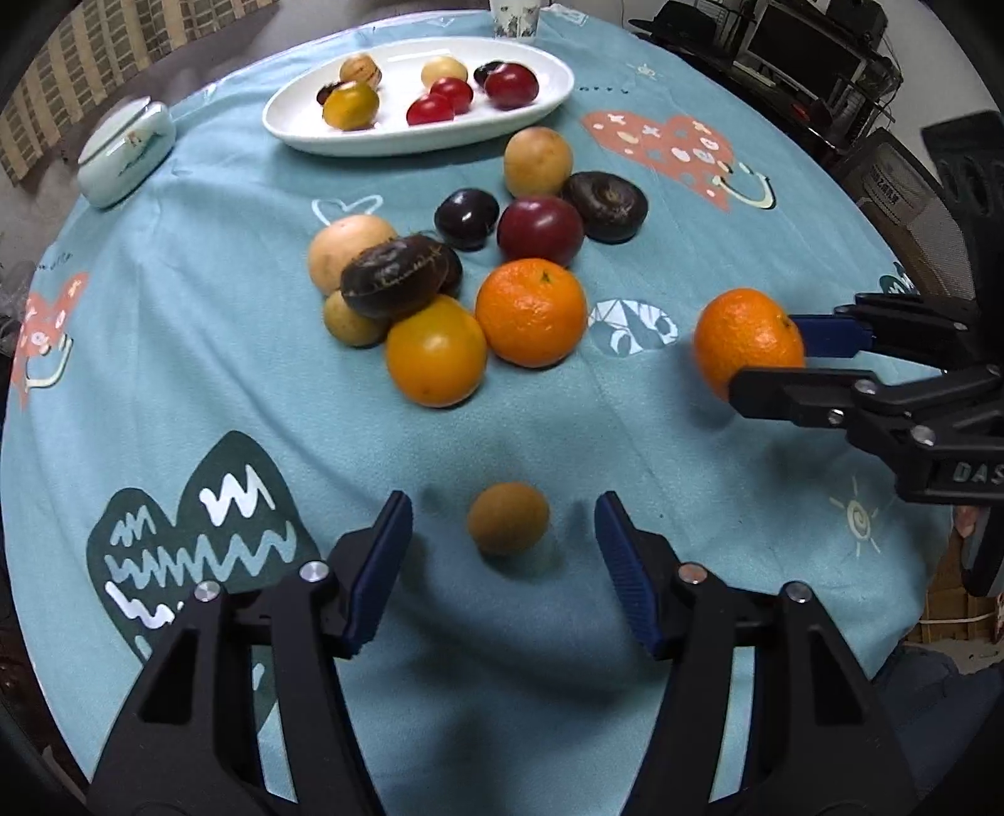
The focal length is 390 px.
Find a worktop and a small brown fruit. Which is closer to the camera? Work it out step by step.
Worktop: at (659, 440), depth ~ 15.1 cm
Small brown fruit: at (507, 518), depth ~ 11.8 cm
Comparison: 11.8 < 15.1
Closer to the camera: small brown fruit
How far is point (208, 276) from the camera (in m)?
0.171
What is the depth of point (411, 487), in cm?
13.7
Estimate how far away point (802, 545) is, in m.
0.131
